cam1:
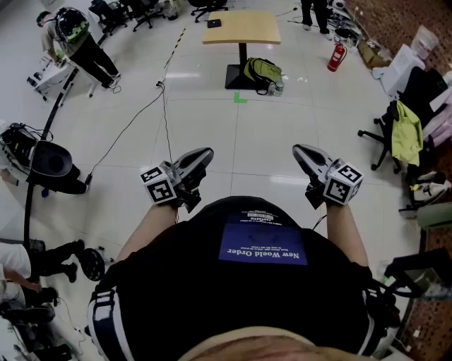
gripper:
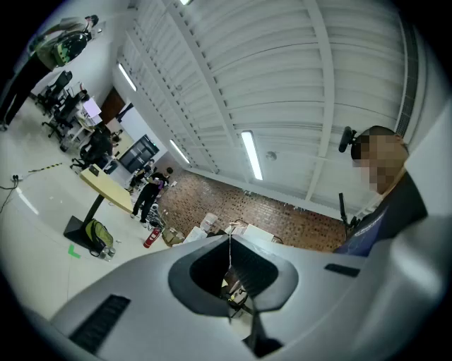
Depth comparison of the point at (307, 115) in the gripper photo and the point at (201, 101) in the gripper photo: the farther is the point at (201, 101) in the gripper photo.
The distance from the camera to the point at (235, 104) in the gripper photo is 1.7 m.
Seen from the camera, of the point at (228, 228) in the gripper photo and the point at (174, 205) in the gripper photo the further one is the point at (174, 205) in the gripper photo.
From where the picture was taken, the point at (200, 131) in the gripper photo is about 3.0 m away.
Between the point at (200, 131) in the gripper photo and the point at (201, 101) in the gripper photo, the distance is 1.0 m.
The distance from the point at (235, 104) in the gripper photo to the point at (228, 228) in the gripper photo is 2.5 m.
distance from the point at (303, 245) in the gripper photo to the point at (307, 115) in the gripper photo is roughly 2.4 m
